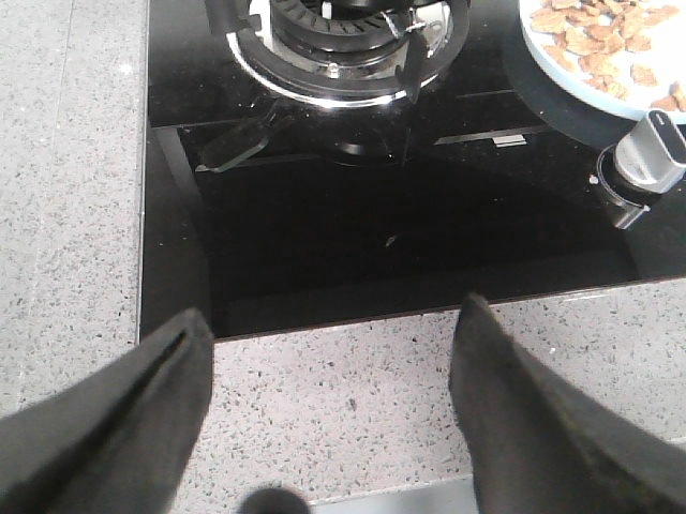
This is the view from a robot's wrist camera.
The camera sees the point at <42, 214> at a depth of three hundred twenty-seven millimetres.
The distance from the camera to the point at <669, 317> is three hundred millimetres.
The point at <175, 389> sits ninety-three millimetres from the camera.
In this image, the point at <540, 346> is behind the point at <649, 453> by roughly two hundred twenty-three millimetres.
The point at <477, 378> appears at a camera distance of one hundred five millimetres.
